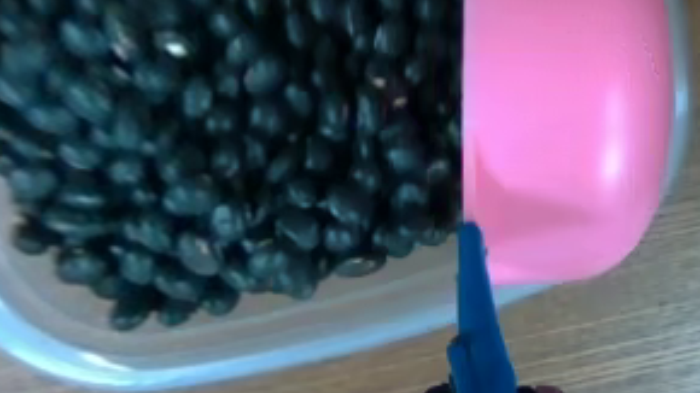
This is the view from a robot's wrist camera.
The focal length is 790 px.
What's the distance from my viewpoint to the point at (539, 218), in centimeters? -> The camera is 11.2 cm from the point at (539, 218).
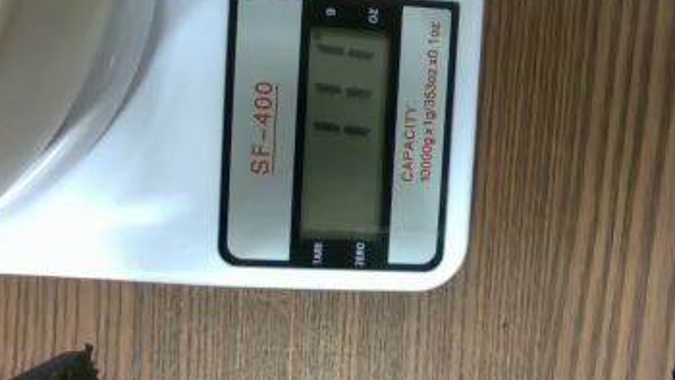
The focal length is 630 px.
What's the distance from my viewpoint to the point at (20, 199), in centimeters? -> The camera is 15.8 cm from the point at (20, 199).
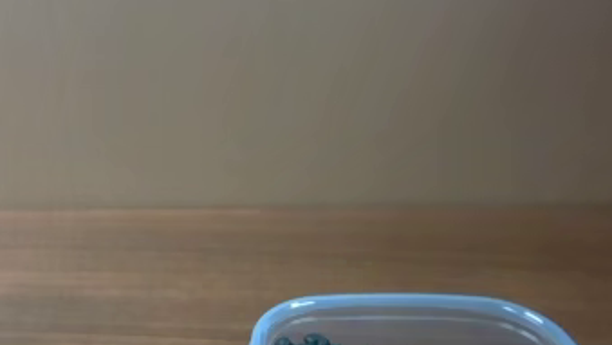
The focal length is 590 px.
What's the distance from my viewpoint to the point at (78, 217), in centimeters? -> The camera is 59.6 cm from the point at (78, 217).
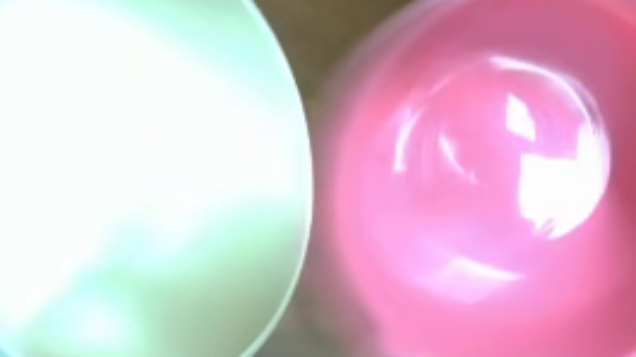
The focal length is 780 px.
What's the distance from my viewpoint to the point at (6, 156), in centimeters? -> The camera is 31.5 cm from the point at (6, 156).
